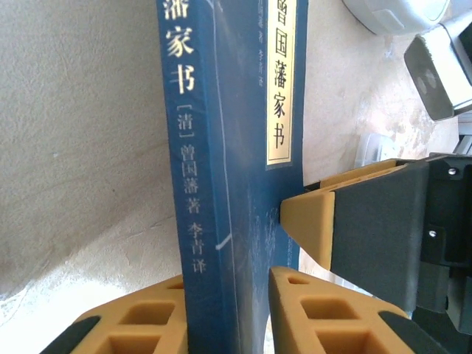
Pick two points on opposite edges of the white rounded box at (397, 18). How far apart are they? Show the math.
Real span ≈ 6.0 cm
Endpoints: (355, 18), (442, 18)
Span in pixels = 442 - 355 = 87 px
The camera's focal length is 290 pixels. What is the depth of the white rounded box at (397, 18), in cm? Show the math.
Distance from the camera = focal length · real span / span in pixels = 290 · 6.0 / 87 = 20.0 cm
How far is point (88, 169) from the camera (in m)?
0.105
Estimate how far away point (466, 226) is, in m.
0.096
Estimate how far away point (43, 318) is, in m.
0.101
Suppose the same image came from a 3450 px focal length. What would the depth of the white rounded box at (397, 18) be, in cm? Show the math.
Distance from the camera = focal length · real span / span in pixels = 3450 · 6.0 / 87 = 237.9 cm
